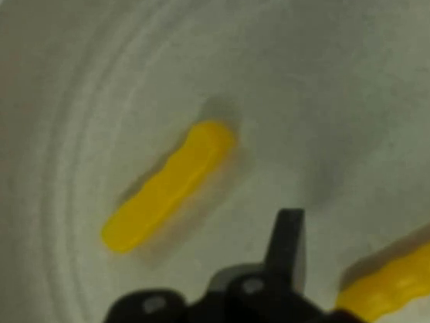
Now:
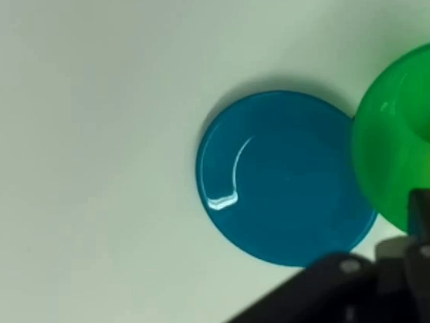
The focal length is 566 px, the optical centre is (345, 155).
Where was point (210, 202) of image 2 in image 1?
out of view
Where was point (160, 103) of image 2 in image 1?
out of view
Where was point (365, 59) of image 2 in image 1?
out of view
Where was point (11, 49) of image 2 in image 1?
out of view
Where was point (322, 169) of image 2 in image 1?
out of view
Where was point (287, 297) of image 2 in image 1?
on the gripper
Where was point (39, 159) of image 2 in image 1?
out of view
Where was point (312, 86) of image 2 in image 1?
out of view
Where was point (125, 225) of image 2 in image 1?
out of view
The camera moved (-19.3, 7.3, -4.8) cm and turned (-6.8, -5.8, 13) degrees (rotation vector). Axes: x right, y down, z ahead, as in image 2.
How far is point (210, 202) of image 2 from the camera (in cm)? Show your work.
Same point in image 1: out of view, so can't triangulate
Depth: about 30.7 cm
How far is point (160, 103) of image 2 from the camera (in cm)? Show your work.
Same point in image 1: out of view, so can't triangulate
Depth: about 30.3 cm
